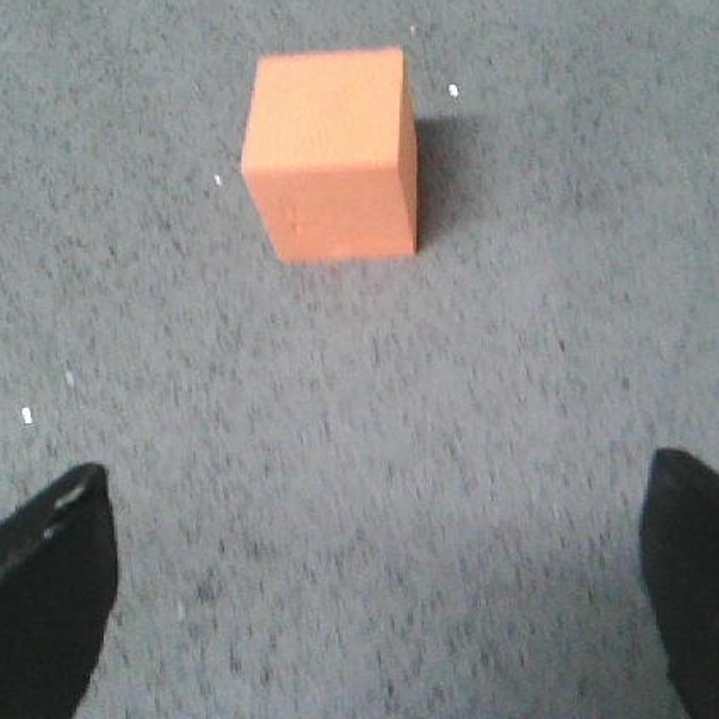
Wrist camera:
The camera is separated from the orange cube by twelve inches.
